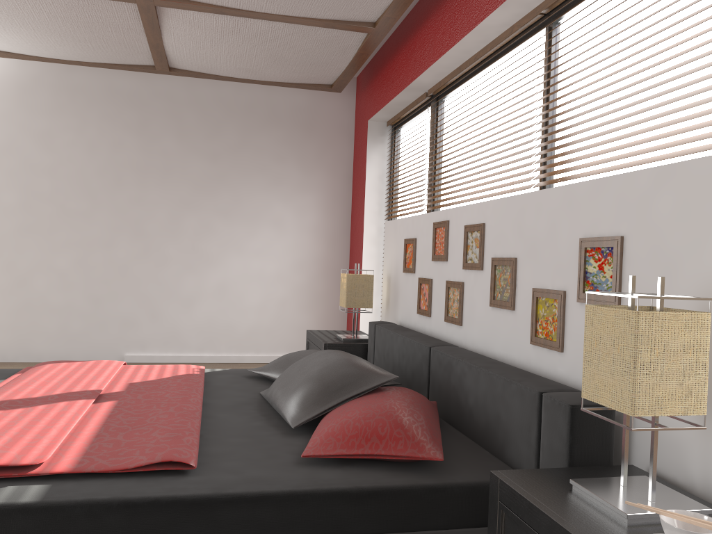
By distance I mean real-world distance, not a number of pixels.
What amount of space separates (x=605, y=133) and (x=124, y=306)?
4.16 metres

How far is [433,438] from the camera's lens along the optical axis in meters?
1.89

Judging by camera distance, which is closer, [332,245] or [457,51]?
[457,51]

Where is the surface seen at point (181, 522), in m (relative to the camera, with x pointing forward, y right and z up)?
(1.55, -0.44, -0.64)

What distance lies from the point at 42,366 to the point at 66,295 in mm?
2331

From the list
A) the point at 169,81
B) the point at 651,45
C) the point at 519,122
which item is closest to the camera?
the point at 651,45

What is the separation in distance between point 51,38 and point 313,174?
228 cm

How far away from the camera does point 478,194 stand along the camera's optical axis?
3510mm

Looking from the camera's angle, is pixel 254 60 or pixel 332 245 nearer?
pixel 254 60

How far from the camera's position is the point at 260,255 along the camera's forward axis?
214 inches

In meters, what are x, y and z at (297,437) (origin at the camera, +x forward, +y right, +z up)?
(2.11, -0.20, -0.58)

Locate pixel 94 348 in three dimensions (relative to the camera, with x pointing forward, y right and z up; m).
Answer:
(5.13, -2.17, -0.67)

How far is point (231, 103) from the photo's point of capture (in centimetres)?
536

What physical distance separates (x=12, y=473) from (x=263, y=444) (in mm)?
721

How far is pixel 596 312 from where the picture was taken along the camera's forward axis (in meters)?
1.35

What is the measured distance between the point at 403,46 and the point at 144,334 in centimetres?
314

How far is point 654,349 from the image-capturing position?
123cm

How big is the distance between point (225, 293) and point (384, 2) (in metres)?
2.89

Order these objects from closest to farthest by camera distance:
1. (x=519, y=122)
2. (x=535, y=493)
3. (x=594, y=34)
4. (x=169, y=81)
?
1. (x=535, y=493)
2. (x=594, y=34)
3. (x=519, y=122)
4. (x=169, y=81)

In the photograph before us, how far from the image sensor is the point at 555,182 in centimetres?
259

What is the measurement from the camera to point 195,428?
2.06 metres

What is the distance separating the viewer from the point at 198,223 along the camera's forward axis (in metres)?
5.31

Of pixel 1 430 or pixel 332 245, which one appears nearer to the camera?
pixel 1 430
